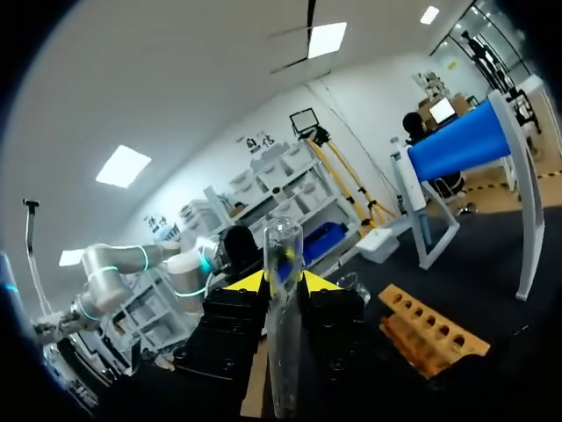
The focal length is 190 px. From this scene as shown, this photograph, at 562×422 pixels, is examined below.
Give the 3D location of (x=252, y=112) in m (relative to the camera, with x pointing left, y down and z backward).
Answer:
(0.485, -1.387, -2.523)

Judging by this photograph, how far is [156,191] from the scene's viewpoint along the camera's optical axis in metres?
2.47

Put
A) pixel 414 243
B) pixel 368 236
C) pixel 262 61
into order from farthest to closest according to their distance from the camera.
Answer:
pixel 262 61
pixel 368 236
pixel 414 243

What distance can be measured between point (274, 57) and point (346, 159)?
1654mm

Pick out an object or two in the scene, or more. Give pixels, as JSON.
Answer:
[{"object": "clear test tube", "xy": [282, 369]}]

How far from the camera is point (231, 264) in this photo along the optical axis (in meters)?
0.36

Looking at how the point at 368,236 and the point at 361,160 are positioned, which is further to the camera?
the point at 361,160

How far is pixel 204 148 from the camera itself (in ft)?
8.20

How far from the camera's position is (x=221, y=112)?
211.6cm

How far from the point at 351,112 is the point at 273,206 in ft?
6.15

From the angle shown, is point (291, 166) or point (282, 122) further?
point (282, 122)

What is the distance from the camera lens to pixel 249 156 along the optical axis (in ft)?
8.10

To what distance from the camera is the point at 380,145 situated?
8.010 feet

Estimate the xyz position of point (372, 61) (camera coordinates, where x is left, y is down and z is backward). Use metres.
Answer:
(-1.780, -2.891, -2.588)

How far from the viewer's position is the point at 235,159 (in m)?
2.47

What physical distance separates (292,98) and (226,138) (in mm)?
1185

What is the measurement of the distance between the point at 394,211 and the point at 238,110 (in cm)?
264.0

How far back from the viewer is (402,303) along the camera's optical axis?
21.3 centimetres
